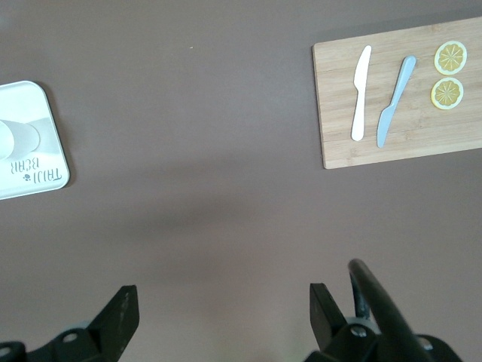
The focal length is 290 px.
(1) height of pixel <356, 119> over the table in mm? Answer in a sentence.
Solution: Relative to the table, the height of pixel <356, 119> is 15 mm.
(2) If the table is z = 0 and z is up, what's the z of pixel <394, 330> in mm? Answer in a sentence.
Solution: Pixel <394, 330> is 512 mm above the table.
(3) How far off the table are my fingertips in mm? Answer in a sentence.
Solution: The tool tip's height over the table is 444 mm.
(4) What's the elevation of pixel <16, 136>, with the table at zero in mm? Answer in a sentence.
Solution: Relative to the table, the height of pixel <16, 136> is 67 mm.
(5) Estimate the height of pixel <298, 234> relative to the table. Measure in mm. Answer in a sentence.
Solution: Relative to the table, the height of pixel <298, 234> is 0 mm.
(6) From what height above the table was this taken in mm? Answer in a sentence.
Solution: The lens's height over the table is 593 mm.
